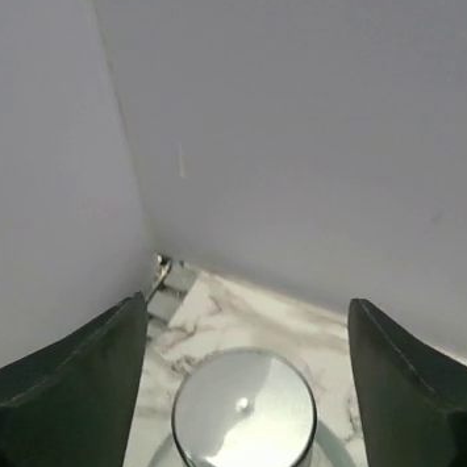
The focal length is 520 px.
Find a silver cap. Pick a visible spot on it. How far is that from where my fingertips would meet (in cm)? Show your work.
Where the fingertips would meet: pixel (246, 311), depth: about 14.9 cm
Silver cap: pixel (244, 411), depth: about 11.5 cm
Forward = object depth - fingertip depth = 11.5 - 14.9 = -3.4 cm
Right of the fingertips: about 0.1 cm
Down from the fingertips: about 1.8 cm
Distance = sqrt(forward^2 + right^2 + down^2) = sqrt((-3.4)^2 + 0.1^2 + 1.8^2) = 3.8 cm
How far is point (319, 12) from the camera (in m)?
0.241
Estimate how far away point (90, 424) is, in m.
0.103
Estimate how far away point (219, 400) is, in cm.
11.6
